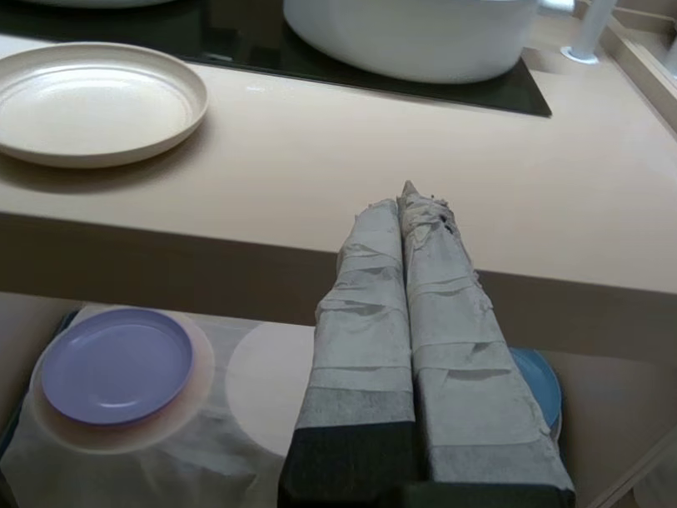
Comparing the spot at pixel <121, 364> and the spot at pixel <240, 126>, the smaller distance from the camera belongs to the spot at pixel <240, 126>.
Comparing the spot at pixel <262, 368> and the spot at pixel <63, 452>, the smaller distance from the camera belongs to the spot at pixel <63, 452>.
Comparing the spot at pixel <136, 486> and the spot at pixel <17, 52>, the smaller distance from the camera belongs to the spot at pixel <17, 52>.
